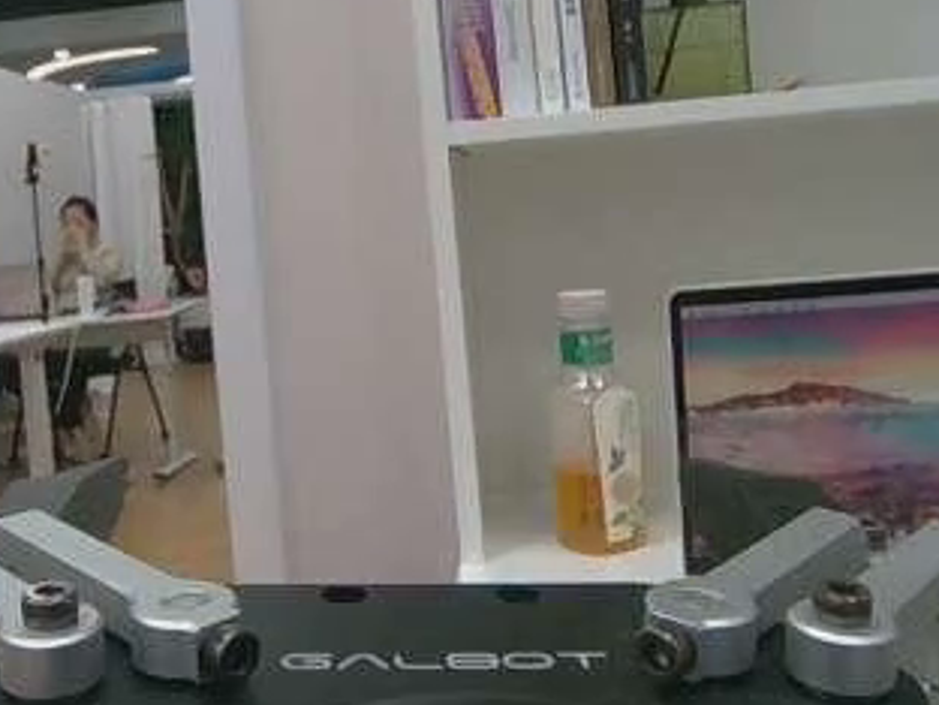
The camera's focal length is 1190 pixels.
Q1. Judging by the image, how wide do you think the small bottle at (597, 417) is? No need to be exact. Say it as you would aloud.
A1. six centimetres

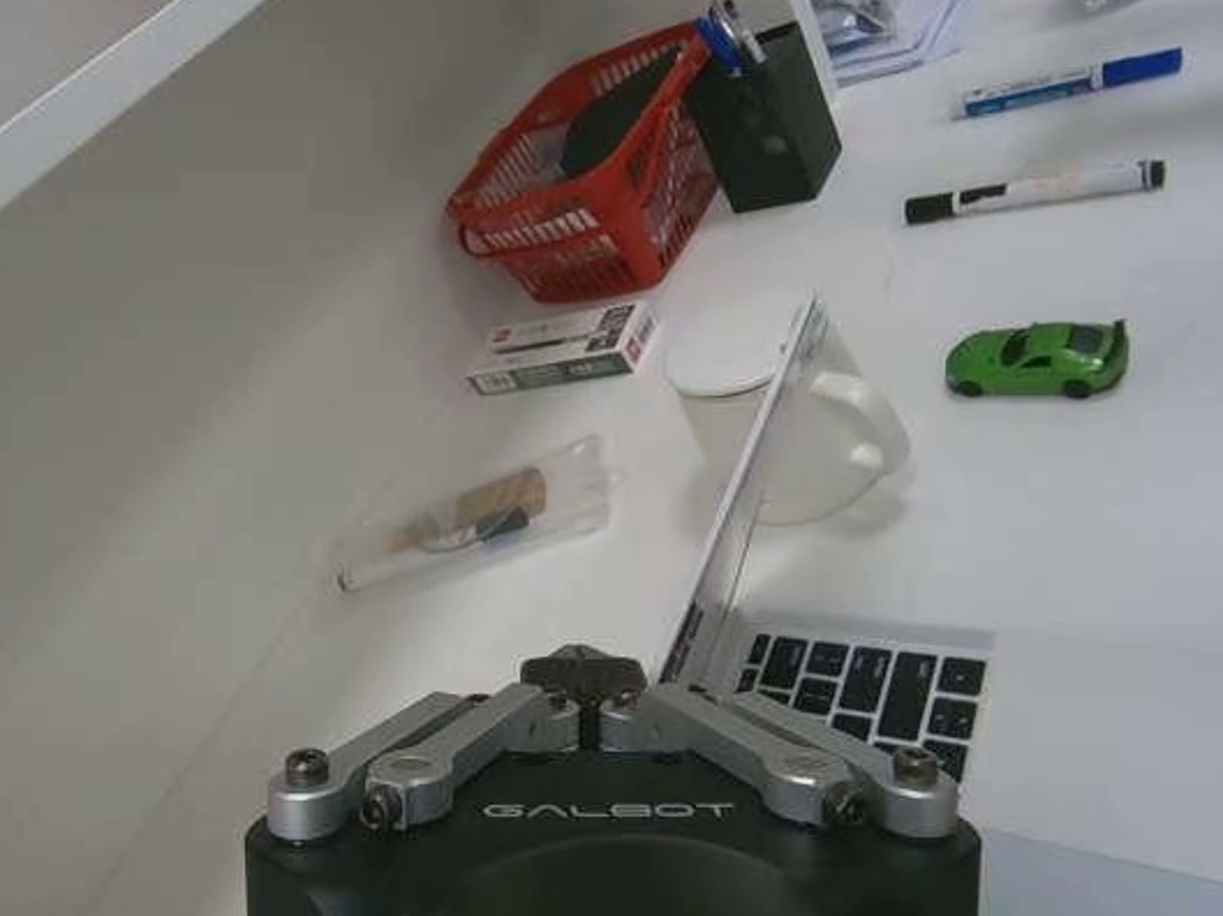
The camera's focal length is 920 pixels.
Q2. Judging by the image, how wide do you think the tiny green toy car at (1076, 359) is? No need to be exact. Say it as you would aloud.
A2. four centimetres

